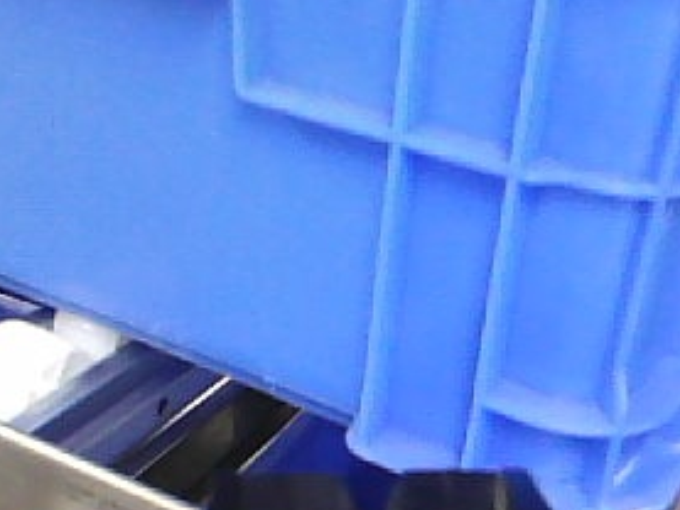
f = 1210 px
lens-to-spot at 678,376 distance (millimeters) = 266
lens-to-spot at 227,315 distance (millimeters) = 301
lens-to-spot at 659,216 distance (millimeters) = 236
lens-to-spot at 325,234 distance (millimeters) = 275
